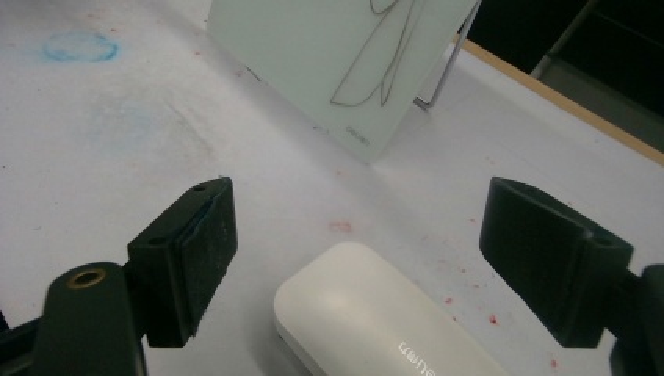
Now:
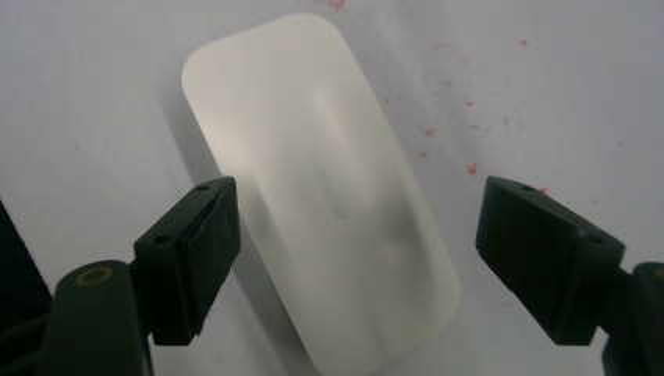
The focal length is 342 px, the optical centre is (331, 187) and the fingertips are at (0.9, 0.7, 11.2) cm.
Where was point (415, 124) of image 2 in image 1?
[437, 297]
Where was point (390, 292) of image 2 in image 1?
out of view
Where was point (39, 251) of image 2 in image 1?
out of view
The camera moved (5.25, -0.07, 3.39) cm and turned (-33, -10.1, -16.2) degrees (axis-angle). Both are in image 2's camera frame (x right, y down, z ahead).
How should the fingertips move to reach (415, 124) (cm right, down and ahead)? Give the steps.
Match in image 1: (437, 297)
Lens distortion: small
With the camera's turn undone = (437, 297) rotated by (33, 10.1, 16.2) degrees = (494, 132)
Parallax in x = 494 − 415 = 79 px
Pixels from centre = 494 − 331 = 163 px
Depth = (focal length × move right − pixels from centre × move ahead) ÷ parallax = (342 × 5.25 − 163 × 3.39) ÷ 79 = (1795.5 − 552.57) ÷ 79 = 1242.93 ÷ 79 = 15.7 cm
Right of the camera = (x − centre x) × depth ÷ focal length = (415 − 331) × 15.7 ÷ 342 = 3.9 cm
Down from the camera = (y − centre y) × depth ÷ focal length = (124 − 187) × 15.7 ÷ 342 = -2.9 cm
Offset = (right, down, depth) − fingertips = (3.9, -2.9, 15.7) − (0.9, 0.7, 11.2) = (3.0, -3.6, 4.5) cm
Would the fingertips close on that exact spot? no
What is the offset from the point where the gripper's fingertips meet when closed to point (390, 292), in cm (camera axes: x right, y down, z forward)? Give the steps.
Match in image 1: out of view, so can't triangulate
Depth by eye ≈ 11.9 cm
Right of the camera = (x − centre x) × depth ÷ focal length = (390 − 331) × 11.9 ÷ 342 = 2.1 cm
Down from the camera = (y − centre y) × depth ÷ focal length = (292 − 187) × 11.9 ÷ 342 = 3.7 cm
Offset = (right, down, depth) − fingertips = (2.1, 3.7, 11.9) − (0.9, 0.7, 11.2) = (1.2, 3.0, 0.7) cm
Would the fingertips close on that exact spot? no
